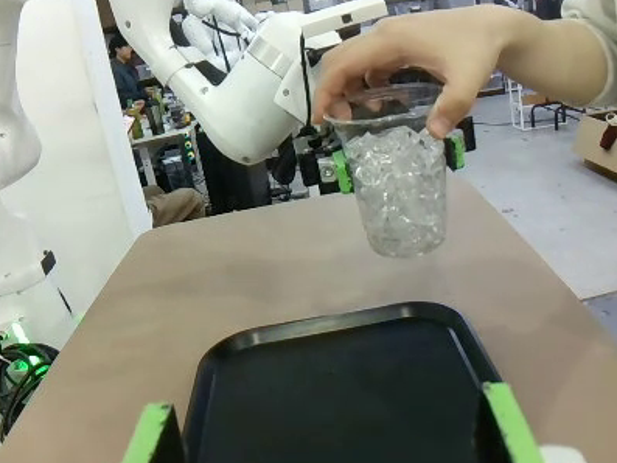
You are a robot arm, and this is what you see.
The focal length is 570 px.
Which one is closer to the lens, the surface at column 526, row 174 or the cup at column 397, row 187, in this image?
the cup at column 397, row 187

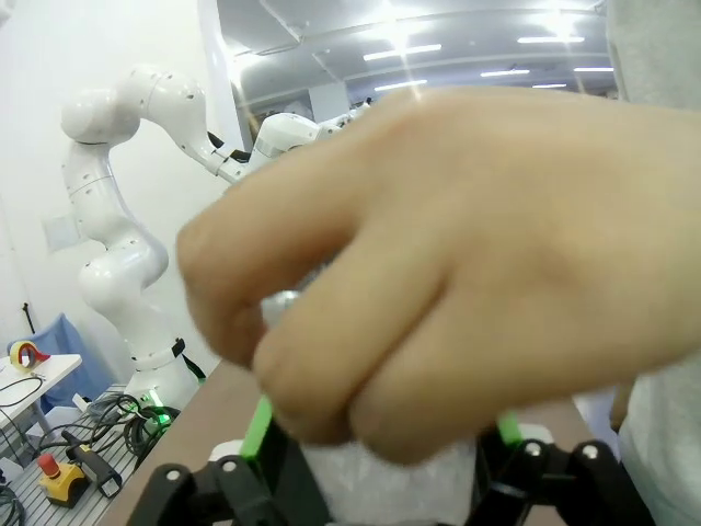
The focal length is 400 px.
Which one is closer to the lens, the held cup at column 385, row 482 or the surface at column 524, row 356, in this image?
the surface at column 524, row 356

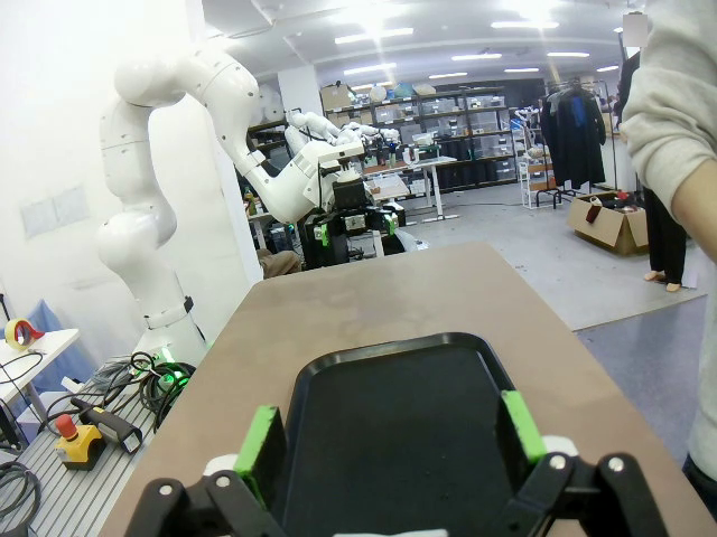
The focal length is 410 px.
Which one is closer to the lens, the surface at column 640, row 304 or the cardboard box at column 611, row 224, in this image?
the surface at column 640, row 304

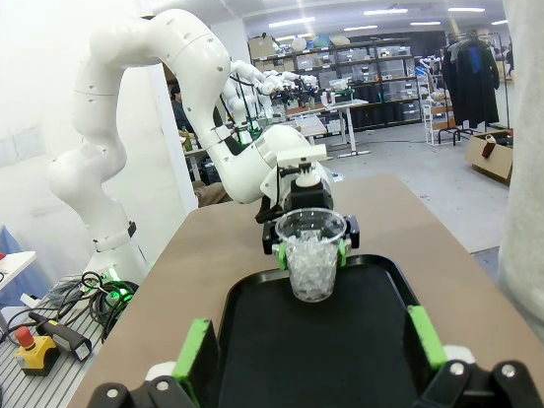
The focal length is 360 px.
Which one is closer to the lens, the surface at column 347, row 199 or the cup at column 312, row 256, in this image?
the cup at column 312, row 256

